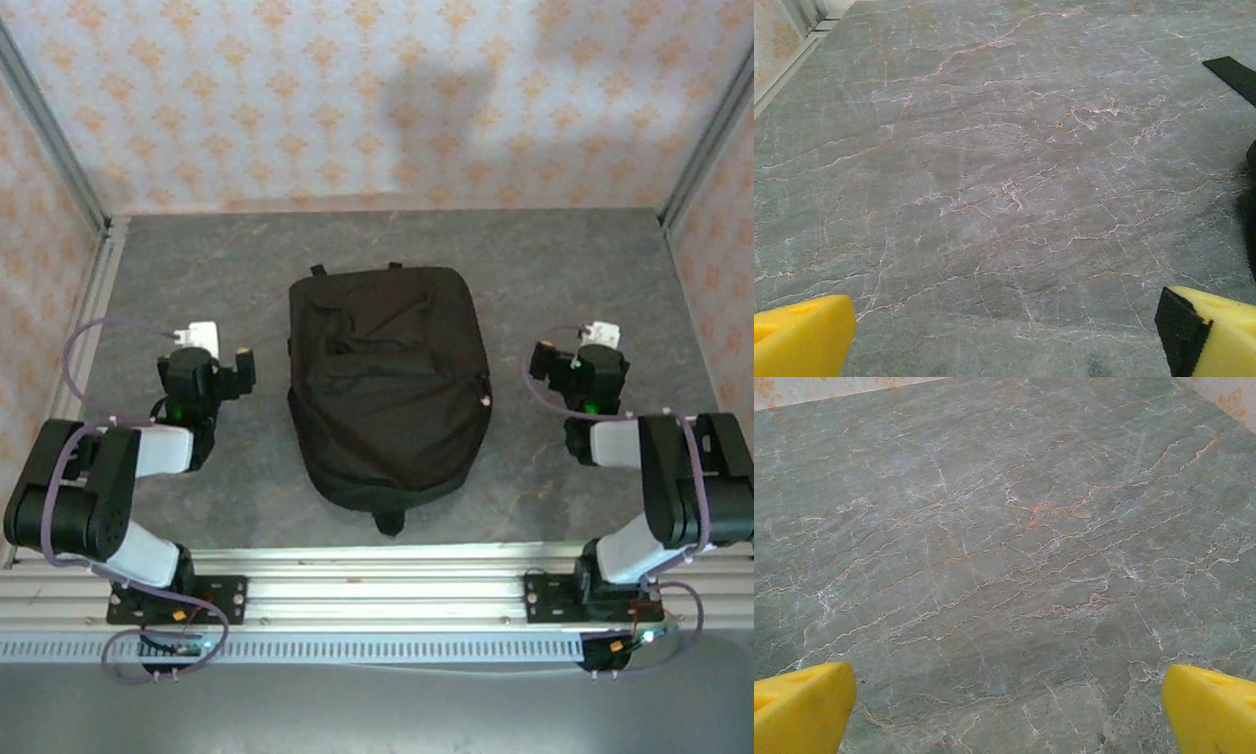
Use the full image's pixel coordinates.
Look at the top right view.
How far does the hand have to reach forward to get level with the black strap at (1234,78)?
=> ~7.9 inches
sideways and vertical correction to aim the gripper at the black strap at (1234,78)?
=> right: 7.4 inches; up: 1.8 inches
